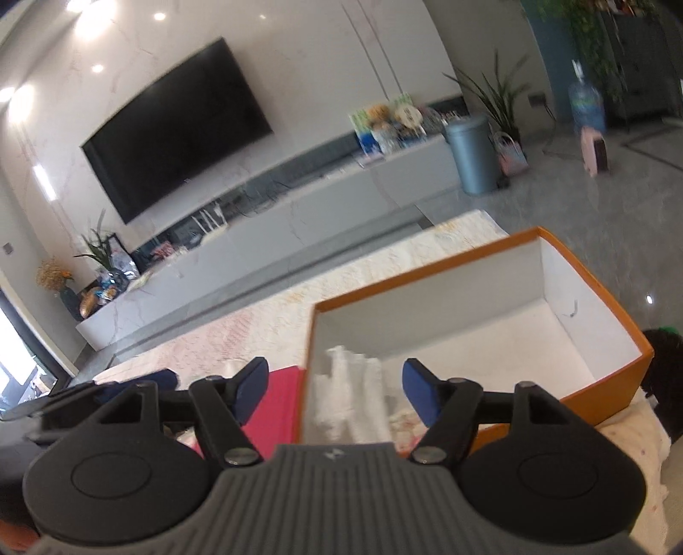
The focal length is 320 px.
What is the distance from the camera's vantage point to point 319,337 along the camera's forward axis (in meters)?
0.352

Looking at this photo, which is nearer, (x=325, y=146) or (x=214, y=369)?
(x=214, y=369)

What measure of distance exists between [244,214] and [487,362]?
1.774 meters

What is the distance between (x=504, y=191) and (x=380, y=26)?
1.189 m

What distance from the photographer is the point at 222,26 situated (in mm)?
1295

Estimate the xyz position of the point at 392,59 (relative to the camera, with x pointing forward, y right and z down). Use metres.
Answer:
(1.503, 0.317, -1.334)

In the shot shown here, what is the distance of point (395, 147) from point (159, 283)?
1.703 metres

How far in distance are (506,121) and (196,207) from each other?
2.021 meters

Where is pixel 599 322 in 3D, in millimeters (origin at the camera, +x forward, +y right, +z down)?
(223, 244, 32)

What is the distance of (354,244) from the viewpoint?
1673mm

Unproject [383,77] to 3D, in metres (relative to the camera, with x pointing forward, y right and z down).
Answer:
(1.565, 0.264, -1.227)

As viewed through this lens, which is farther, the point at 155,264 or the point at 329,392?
the point at 155,264

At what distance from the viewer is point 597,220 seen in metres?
0.981

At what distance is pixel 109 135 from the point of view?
146.2cm

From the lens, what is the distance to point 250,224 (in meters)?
1.751

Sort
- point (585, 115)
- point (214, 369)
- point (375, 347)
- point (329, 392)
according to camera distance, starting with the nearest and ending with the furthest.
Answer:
point (329, 392)
point (375, 347)
point (214, 369)
point (585, 115)

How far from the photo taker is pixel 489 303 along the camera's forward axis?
36.9cm

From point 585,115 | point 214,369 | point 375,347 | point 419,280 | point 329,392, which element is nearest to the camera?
point 329,392

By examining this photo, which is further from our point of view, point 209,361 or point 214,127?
point 214,127

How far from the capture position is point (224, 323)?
688 mm

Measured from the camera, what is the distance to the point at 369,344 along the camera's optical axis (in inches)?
15.93

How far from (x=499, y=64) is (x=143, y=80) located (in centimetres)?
225.7

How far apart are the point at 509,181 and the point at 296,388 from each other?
172.8 centimetres
